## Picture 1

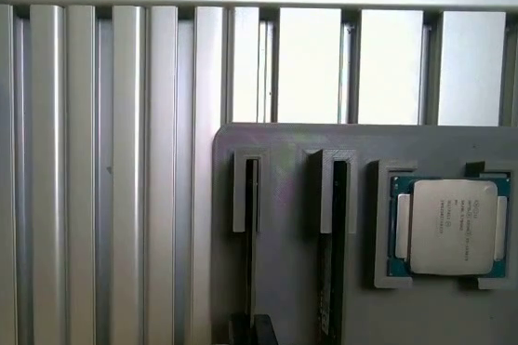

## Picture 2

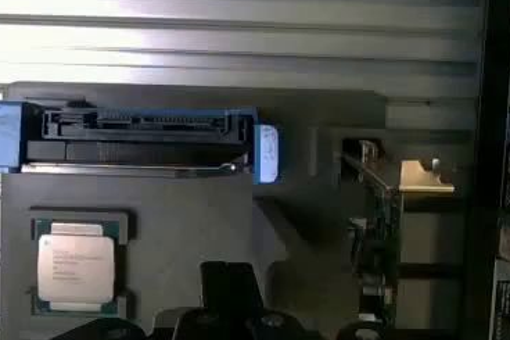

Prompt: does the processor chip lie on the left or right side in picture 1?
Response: Right.

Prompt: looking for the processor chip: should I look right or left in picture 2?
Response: Left.

